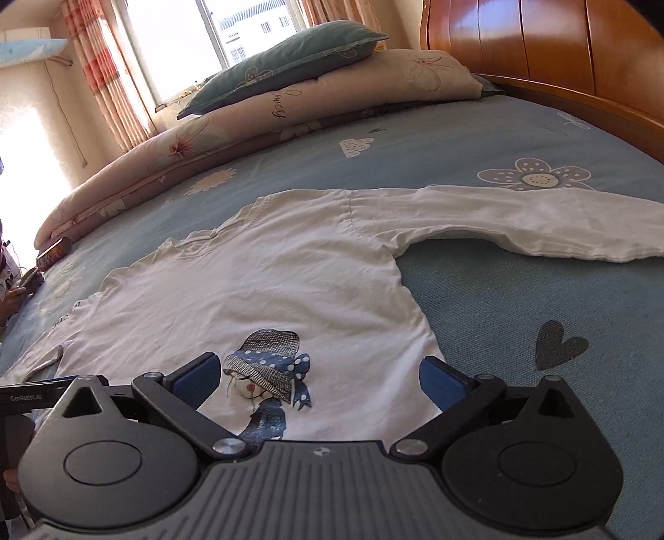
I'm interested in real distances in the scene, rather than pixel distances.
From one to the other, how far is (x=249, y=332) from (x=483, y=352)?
18.0 centimetres

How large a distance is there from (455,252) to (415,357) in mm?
111

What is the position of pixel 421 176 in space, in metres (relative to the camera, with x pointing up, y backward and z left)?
(0.147, -0.387, -0.136)

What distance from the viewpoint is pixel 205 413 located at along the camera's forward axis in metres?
0.199

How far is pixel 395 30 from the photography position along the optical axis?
1.669 meters

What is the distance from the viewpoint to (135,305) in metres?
0.365

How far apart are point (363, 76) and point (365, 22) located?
155.7 centimetres

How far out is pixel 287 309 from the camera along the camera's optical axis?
25.9cm

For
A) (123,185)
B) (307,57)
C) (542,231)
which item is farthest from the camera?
(123,185)

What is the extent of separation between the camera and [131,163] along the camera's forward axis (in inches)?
33.36

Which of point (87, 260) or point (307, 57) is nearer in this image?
point (87, 260)

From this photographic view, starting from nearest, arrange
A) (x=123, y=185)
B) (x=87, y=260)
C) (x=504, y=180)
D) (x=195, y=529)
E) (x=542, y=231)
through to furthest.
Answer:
(x=195, y=529) → (x=542, y=231) → (x=504, y=180) → (x=87, y=260) → (x=123, y=185)

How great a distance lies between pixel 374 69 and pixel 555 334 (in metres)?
0.845

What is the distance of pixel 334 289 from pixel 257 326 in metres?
0.071

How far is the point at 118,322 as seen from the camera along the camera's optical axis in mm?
349

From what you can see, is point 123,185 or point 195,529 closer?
point 195,529

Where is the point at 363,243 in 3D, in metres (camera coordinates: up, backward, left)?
(0.038, -0.281, -0.039)

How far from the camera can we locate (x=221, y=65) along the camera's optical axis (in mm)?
1965

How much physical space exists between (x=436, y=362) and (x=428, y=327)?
0.082 m

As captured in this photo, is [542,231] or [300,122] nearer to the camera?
[542,231]

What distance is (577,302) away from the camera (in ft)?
0.537

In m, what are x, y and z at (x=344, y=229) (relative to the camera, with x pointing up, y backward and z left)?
(0.059, -0.327, -0.025)

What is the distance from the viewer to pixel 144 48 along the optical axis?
1.762 m
